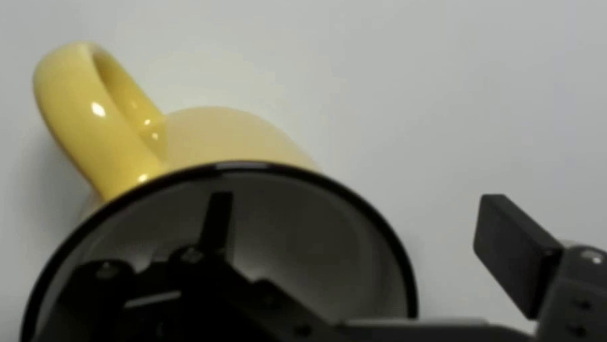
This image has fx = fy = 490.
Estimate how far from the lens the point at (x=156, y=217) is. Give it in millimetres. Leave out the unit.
183

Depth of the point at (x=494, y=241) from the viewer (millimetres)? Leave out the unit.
159

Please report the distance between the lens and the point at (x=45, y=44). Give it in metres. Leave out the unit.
0.161

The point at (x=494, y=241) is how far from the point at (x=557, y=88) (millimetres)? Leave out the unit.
97

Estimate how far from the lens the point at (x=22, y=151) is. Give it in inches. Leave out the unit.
6.7

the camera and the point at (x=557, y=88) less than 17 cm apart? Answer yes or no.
no

